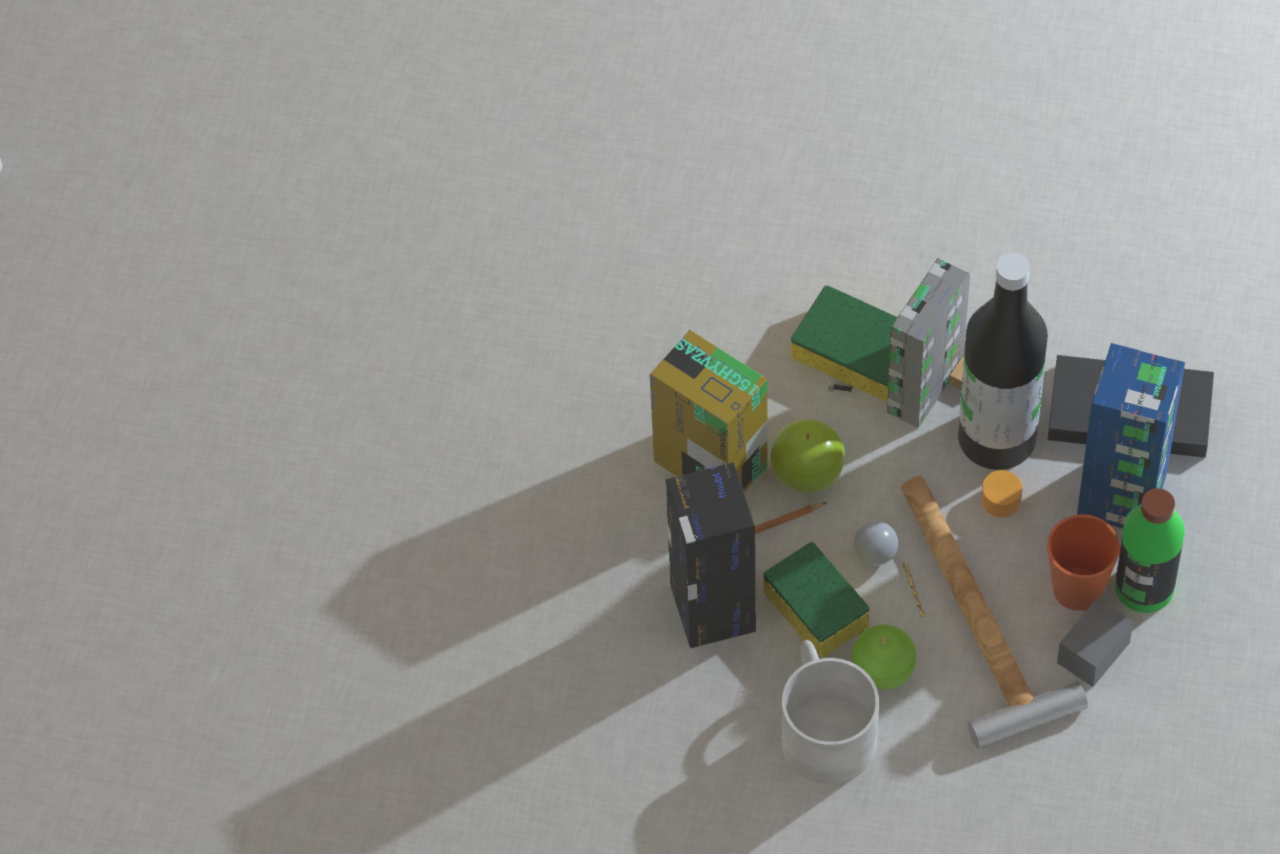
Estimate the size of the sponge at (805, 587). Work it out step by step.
Real size ~ 9.8 cm
Endpoints: (782, 560), (849, 638)
Apparent size = sqrt((849 - 782)**2 + (638 - 560)**2) = 103 px
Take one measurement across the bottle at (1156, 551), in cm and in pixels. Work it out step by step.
Real size ~ 5.5 cm
Endpoints: (1121, 545), (1180, 555)
Apparent size = sqrt((1180 - 1121)**2 + (555 - 545)**2) = 60 px
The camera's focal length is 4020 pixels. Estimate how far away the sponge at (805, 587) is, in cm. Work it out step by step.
Depth = focal length * real size / apparent size = 4020 * 9.8 / 103 = 382.5 cm
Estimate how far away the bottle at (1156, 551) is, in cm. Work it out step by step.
Depth = focal length * real size / apparent size = 4020 * 5.5 / 60 = 368.5 cm
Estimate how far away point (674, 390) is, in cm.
374.5
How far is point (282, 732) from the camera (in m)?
3.754
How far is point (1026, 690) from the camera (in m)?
3.729
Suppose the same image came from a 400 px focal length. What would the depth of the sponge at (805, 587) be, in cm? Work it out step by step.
Depth = focal length * real size / apparent size = 400 * 9.8 / 103 = 38.1 cm
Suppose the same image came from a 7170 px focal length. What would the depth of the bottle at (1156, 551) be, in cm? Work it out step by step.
Depth = focal length * real size / apparent size = 7170 * 5.5 / 60 = 657.2 cm
